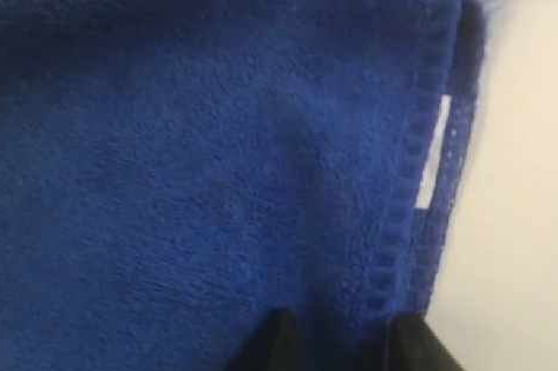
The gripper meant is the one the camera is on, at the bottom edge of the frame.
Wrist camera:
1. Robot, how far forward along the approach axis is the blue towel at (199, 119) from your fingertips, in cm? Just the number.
3.0
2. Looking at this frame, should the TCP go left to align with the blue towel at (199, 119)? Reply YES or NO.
YES
